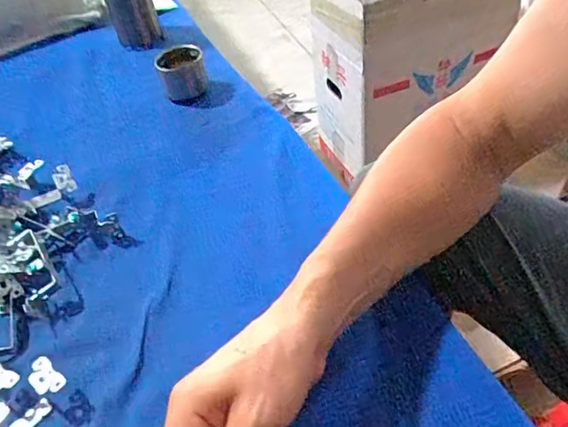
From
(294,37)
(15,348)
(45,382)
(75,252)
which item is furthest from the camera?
(294,37)

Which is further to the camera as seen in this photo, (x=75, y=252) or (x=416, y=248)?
(x=75, y=252)

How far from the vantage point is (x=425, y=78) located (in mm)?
1109

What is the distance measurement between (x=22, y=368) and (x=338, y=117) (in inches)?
38.91

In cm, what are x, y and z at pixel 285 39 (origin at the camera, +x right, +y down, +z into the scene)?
(0.8, -82.5, 229.9)

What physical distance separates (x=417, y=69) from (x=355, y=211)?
0.820 m

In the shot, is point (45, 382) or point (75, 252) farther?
point (75, 252)

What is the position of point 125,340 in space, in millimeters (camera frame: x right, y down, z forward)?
(-132, 106, 396)

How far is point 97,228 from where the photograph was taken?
1.550 feet

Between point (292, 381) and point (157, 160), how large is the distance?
0.376 metres

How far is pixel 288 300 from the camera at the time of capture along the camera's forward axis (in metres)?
0.315

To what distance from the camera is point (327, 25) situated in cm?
109.5

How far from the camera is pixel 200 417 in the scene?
0.885ft

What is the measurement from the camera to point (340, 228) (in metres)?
0.354

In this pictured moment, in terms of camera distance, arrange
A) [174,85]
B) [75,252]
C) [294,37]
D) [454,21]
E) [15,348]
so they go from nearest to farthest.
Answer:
[15,348] → [75,252] → [174,85] → [454,21] → [294,37]

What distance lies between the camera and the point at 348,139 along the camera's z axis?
3.965ft

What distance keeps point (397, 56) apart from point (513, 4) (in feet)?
0.965

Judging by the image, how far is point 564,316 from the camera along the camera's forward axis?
462mm

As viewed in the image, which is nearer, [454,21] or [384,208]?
[384,208]

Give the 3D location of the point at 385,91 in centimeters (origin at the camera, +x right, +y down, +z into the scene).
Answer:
(22.4, -27.1, 109.0)

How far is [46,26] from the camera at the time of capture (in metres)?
0.821

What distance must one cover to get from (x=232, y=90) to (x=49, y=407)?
17.35 inches

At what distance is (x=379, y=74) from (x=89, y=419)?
0.901 m
